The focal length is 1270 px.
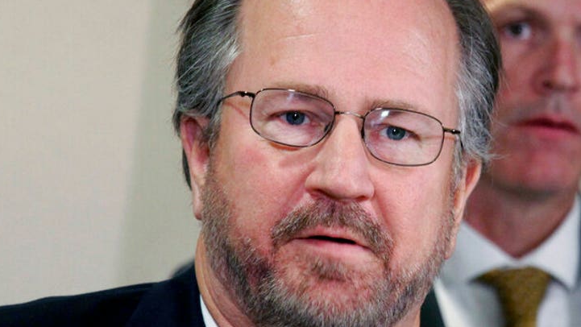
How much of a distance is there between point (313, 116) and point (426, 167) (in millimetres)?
196

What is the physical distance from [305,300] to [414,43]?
0.44 meters

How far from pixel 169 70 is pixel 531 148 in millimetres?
910

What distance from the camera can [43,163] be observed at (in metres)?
2.93

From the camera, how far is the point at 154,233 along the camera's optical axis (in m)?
3.22

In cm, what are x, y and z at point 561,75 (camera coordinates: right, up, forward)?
(62, 20, 288)

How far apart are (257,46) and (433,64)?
0.91 ft

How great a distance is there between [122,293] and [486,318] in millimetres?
1104

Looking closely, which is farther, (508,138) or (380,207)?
(508,138)

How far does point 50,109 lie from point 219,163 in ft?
3.55

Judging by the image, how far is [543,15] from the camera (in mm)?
2948

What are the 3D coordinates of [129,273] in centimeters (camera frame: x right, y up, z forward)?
(-39, -27, 315)

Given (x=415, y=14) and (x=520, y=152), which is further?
(x=520, y=152)

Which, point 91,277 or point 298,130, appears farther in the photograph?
point 91,277

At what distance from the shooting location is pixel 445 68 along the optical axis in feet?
6.64

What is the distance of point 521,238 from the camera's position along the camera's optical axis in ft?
9.66

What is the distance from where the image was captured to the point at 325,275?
1837 mm

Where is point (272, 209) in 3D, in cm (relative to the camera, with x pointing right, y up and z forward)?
(-3, -7, 186)

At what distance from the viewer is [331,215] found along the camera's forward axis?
1810 mm

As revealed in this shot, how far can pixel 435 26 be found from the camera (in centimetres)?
205

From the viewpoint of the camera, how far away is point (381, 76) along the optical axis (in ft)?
6.22
